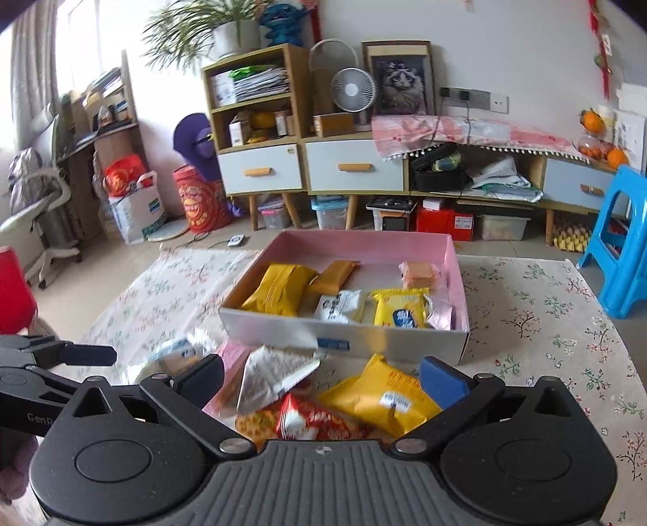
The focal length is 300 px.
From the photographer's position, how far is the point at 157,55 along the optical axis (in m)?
0.911

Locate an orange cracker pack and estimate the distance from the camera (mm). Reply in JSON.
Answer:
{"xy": [419, 273], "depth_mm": 358}

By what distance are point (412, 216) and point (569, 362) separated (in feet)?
3.224

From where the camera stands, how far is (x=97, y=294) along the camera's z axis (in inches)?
44.97

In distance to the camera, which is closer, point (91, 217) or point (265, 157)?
point (265, 157)

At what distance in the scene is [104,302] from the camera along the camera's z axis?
3.556 ft

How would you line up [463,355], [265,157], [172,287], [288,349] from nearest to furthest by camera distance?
[463,355], [288,349], [172,287], [265,157]

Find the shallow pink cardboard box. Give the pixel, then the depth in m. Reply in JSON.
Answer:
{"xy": [453, 259], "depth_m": 0.348}

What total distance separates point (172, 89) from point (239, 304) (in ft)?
5.231

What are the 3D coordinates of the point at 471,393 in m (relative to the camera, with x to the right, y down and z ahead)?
(0.043, 0.032, 0.077)

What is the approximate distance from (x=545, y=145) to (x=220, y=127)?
4.280 feet

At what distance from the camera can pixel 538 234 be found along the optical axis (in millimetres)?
1073

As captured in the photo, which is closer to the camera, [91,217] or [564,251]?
[564,251]

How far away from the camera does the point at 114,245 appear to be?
5.180 feet

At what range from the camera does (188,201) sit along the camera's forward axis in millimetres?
1369

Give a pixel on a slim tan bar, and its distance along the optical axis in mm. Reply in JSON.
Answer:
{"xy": [336, 277], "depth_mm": 372}

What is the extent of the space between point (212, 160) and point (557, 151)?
145.7 cm

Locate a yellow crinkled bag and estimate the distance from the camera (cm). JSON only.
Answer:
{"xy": [384, 395], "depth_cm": 20.6}

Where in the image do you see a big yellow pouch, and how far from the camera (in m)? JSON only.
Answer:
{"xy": [279, 289], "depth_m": 0.324}

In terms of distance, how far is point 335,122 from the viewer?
99.0 centimetres

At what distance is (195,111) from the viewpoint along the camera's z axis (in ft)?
4.219

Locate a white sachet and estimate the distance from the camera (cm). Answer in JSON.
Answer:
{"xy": [340, 306], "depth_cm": 33.0}

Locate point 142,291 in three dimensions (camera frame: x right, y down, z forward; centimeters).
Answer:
(-31.7, 0.9, 45.5)
